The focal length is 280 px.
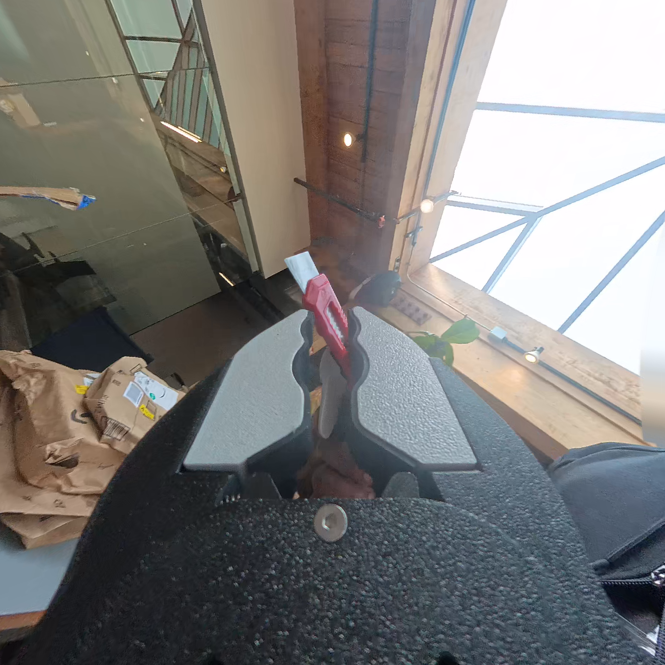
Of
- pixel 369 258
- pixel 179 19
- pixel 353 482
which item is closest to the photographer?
pixel 353 482

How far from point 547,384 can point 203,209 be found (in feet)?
11.456

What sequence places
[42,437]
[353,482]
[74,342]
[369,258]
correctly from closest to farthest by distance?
[353,482], [42,437], [74,342], [369,258]

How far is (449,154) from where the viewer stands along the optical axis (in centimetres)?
248.5

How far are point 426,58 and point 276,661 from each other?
2481 mm

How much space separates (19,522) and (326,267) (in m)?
3.195

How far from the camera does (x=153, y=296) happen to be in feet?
9.252

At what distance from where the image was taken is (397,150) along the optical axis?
2151 mm

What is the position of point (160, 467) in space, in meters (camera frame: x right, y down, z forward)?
(-0.038, 0.030, 0.062)

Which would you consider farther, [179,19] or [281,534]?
[179,19]

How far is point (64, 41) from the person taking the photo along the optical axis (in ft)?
5.315

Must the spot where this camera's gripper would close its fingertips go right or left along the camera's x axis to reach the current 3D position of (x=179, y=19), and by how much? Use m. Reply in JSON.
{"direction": "left", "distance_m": 1.029}

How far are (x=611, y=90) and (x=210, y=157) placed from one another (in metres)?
3.214

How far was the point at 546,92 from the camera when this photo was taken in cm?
224.1

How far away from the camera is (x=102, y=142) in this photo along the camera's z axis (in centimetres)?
195.6

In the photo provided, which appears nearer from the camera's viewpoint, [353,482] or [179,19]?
[353,482]

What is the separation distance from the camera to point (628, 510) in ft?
0.826

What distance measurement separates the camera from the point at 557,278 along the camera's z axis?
291.7 cm

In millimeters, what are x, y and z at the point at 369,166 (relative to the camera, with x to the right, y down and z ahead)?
(366, -1631, 2745)

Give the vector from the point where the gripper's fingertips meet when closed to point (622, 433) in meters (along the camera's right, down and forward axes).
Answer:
(2.200, 0.777, 1.969)

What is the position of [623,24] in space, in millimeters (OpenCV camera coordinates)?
(1967, -2082, 1888)

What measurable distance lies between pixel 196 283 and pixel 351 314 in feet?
10.949

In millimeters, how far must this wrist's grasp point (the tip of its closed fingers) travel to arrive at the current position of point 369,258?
3446

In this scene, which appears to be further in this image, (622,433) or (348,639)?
(622,433)

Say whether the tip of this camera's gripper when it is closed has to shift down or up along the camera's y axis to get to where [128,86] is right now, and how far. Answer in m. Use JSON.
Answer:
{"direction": "up", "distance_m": 1.655}

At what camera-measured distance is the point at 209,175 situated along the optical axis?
2.540 metres

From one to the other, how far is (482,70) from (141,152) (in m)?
2.682
